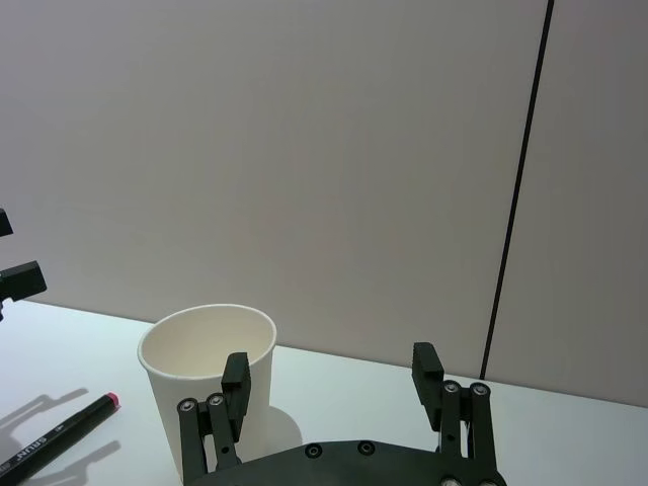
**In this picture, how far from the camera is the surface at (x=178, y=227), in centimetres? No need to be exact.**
42

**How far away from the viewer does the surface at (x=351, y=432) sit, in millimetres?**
338

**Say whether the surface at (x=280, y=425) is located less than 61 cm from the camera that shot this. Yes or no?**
Yes

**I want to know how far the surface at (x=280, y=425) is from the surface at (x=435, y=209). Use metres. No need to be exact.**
0.23

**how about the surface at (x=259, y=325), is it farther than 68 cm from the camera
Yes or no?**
No

